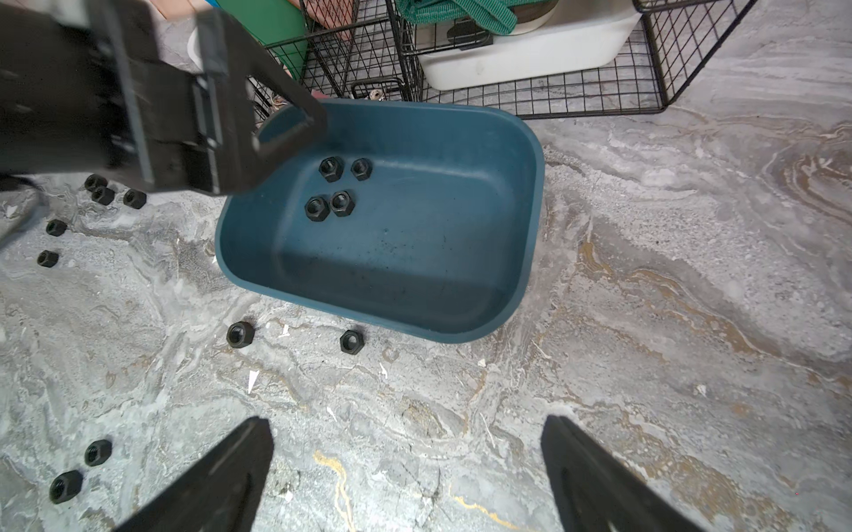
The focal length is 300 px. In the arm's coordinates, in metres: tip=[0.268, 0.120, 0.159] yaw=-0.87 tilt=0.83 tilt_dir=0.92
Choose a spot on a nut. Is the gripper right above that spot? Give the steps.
Nut: at (317, 209)
Where the gripper would land: (456, 399)
Gap right in the image ≈ -0.132 m
Gap up in the image ≈ 0.166 m
Image right, in the arm's axes = (cos(yaw), sin(yaw)) = (cos(-0.87), sin(-0.87)) = (0.645, -0.764)
Image up, in the arm's axes = (-sin(yaw), cos(yaw)) = (0.764, 0.645)
Move = gap right × image right + gap up × image up = -0.132 × (0.645, -0.764) + 0.166 × (0.764, 0.645) = (0.042, 0.208) m
Target = tip + move = (0.268, 0.120) + (0.042, 0.208) = (0.310, 0.328) m
Length of the move = √(0.042² + 0.208²) = 0.212 m
Lined up (within 0.02 m)? 0.212 ≥ 0.02, so no
